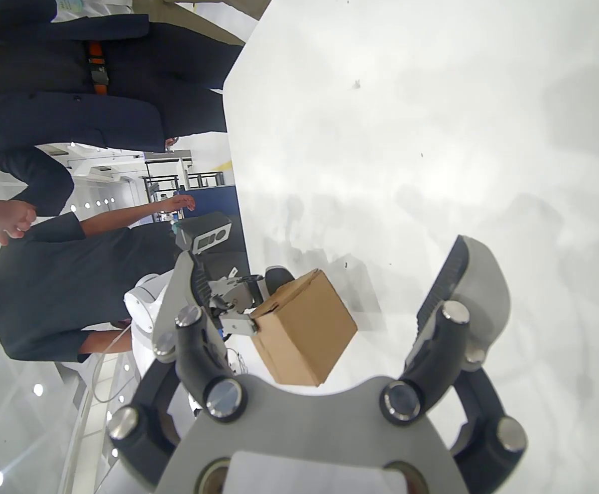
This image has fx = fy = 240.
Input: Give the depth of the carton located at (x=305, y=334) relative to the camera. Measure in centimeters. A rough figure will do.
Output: Approximately 24 centimeters.
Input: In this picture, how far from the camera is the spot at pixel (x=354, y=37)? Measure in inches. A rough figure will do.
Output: Approximately 9 inches.
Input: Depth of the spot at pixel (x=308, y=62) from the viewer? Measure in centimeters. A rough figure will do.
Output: Approximately 29 centimeters.
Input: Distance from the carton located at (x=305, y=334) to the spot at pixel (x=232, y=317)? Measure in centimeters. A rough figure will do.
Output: Approximately 9 centimeters.
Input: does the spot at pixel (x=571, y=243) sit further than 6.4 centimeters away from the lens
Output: Yes.
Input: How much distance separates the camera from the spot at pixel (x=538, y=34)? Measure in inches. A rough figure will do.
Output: Approximately 4 inches.
